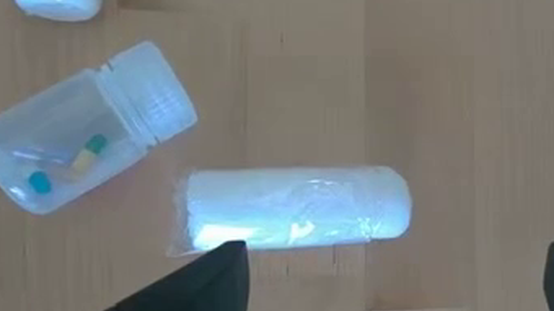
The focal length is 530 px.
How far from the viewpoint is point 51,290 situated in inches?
7.47

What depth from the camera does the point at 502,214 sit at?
210 millimetres

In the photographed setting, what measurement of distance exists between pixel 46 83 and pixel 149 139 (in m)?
0.047

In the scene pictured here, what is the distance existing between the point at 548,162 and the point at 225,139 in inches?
5.32

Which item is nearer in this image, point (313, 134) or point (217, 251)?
point (217, 251)

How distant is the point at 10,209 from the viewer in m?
0.193

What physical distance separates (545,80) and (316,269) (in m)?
0.128

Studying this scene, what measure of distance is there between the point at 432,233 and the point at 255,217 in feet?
0.244

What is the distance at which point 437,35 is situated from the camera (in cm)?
21.8

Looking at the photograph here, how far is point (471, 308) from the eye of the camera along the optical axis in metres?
0.202

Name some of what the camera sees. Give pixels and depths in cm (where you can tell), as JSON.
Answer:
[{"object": "clear vial", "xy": [82, 145]}, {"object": "wrapped white roll", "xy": [295, 205], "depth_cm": 18.3}]

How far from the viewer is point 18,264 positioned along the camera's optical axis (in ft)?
0.624

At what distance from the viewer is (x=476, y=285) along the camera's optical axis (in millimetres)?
204

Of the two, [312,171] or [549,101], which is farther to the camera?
[549,101]

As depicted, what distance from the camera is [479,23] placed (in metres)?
0.221

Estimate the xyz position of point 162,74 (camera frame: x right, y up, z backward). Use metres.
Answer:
(-0.036, 0.026, -0.179)

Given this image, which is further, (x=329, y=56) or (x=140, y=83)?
(x=329, y=56)

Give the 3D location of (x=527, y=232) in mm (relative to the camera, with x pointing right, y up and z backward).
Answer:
(104, -32, -210)
